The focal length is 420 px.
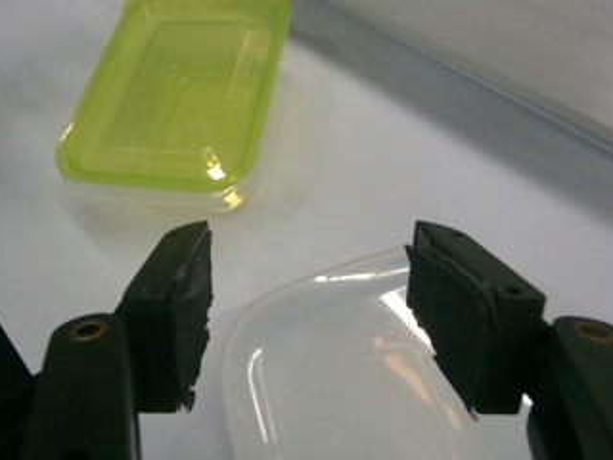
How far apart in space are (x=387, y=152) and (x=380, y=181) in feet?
0.07

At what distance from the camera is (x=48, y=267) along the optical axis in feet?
0.78

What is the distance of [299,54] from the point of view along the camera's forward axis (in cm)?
30.2

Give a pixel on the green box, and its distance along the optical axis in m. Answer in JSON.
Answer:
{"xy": [177, 94], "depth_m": 0.289}

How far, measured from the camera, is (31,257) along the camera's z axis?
24.0cm

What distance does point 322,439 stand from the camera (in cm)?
19.2

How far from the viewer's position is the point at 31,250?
243 mm

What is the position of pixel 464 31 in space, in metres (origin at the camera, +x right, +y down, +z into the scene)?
(0.103, -0.130, 0.280)

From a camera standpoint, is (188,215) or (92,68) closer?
(188,215)

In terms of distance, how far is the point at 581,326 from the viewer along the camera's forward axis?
71 mm

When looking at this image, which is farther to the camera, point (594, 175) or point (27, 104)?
point (27, 104)

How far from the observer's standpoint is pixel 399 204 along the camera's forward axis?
9.57 inches

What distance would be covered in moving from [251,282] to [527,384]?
0.544 ft

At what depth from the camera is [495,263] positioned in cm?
8.6

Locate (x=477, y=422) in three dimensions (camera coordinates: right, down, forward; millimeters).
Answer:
(77, 87, 193)

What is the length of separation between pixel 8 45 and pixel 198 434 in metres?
0.35

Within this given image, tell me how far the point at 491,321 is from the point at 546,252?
176mm

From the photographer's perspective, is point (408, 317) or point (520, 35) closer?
point (408, 317)
